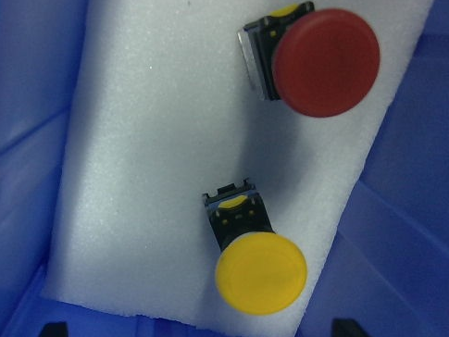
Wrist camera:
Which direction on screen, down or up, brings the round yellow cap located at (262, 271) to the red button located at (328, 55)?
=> up
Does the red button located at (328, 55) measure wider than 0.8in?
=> yep
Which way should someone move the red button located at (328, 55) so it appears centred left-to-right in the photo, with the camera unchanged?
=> left
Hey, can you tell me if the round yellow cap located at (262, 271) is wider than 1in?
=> yep
